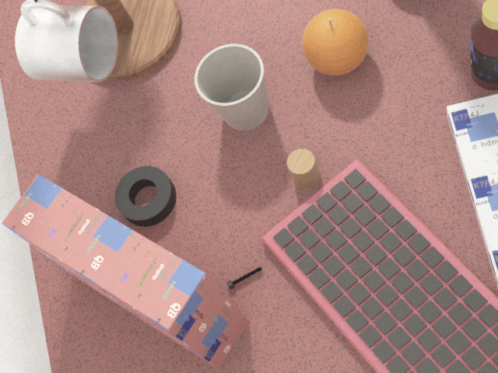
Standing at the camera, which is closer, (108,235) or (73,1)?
(108,235)

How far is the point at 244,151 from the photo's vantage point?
909mm

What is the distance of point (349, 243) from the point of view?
82.0 centimetres

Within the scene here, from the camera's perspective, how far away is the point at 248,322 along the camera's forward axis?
829 millimetres

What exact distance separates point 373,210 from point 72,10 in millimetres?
369

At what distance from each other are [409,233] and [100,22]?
1.306ft

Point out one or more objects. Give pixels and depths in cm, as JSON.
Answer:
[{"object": "bolt", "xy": [244, 277], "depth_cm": 84.3}, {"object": "cup", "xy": [232, 84], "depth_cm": 92.3}]

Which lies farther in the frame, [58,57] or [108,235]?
[58,57]

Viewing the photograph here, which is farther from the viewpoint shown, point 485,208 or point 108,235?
point 485,208

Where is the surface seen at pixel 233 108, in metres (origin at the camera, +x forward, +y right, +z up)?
(0.855, -0.016, 0.080)

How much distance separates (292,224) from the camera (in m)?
0.84

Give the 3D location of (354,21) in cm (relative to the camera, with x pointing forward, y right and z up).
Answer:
(87.5, 11.1, 17.4)

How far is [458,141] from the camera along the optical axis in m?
0.83

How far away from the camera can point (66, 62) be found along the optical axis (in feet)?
2.79

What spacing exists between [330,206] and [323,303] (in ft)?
0.33

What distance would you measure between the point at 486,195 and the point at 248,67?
0.28 metres

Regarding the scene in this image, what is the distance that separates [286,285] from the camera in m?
0.84

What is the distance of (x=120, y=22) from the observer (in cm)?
97.5
